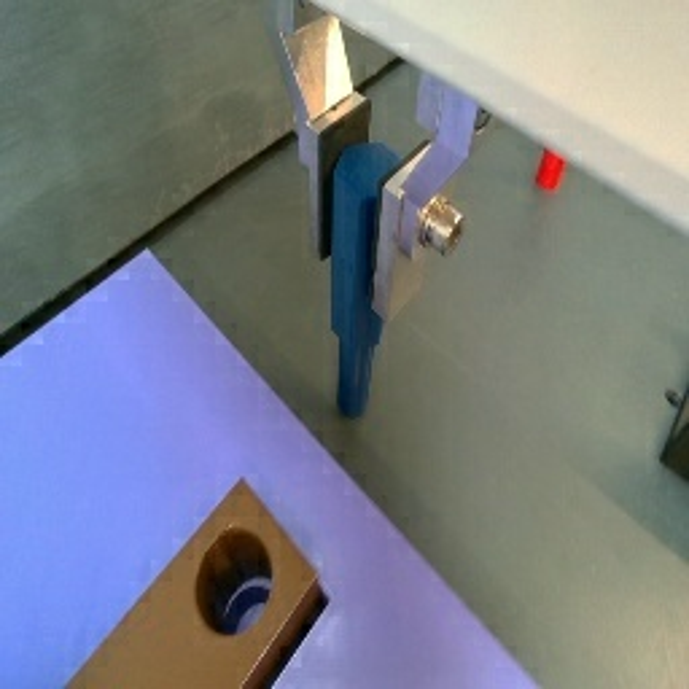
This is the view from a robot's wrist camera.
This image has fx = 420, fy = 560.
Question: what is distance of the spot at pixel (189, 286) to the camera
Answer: 10 inches

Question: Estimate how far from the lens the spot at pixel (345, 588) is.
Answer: 4 inches

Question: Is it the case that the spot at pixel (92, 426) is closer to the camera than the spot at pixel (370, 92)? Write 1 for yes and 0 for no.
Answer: 1

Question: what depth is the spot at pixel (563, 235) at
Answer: 10 inches

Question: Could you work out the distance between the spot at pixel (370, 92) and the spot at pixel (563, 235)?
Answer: 7 inches

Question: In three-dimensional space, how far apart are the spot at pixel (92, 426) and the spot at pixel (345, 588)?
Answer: 4 inches

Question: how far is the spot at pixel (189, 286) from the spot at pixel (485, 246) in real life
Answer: 7 inches

